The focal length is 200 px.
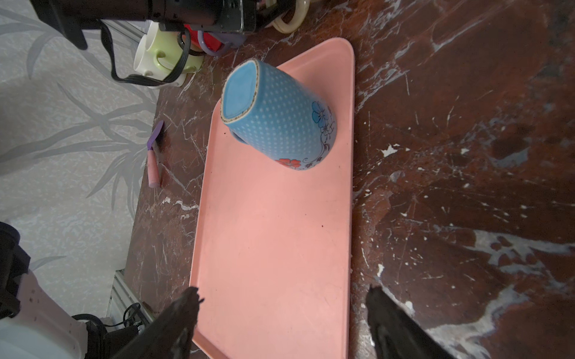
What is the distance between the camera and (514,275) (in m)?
0.128

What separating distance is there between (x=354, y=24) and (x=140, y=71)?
1.603ft

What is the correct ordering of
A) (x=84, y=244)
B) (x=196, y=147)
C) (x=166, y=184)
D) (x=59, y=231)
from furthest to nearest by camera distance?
(x=84, y=244)
(x=59, y=231)
(x=166, y=184)
(x=196, y=147)

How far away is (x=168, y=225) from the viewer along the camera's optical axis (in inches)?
18.19

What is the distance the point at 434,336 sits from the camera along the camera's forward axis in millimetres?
147

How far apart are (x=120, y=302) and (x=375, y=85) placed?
79.2cm

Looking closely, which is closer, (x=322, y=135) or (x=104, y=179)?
(x=322, y=135)

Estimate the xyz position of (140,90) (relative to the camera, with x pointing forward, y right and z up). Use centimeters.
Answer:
(70.2, -48.2, 29.3)

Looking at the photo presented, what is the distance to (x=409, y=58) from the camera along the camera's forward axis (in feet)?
0.618

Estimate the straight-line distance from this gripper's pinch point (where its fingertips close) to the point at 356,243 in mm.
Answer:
122

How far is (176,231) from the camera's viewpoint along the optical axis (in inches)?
17.04

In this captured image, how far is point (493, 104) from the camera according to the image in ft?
0.483

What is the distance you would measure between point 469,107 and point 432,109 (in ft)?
0.075

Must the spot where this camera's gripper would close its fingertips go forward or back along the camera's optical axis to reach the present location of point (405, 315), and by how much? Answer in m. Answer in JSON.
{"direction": "back", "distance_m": 0.021}

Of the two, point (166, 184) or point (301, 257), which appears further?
point (166, 184)

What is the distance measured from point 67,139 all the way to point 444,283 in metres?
0.859

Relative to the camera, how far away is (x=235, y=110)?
16.8 centimetres

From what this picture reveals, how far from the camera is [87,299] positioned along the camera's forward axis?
614 mm

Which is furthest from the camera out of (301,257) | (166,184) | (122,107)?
(122,107)

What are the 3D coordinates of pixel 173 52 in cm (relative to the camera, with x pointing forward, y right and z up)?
(43.6, -22.8, 25.8)

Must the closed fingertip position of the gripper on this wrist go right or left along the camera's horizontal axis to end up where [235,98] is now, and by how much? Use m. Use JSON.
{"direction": "left", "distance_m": 0.036}

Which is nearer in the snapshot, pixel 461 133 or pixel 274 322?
pixel 461 133

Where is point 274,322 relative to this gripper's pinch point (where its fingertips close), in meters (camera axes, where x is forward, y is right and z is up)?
(0.139, -0.005, -0.102)

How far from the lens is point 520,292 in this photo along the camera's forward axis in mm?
125

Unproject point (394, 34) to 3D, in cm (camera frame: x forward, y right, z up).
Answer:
(20.1, 11.4, 13.7)

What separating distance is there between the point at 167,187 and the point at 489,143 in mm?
561

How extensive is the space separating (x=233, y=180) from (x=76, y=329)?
12.81 inches
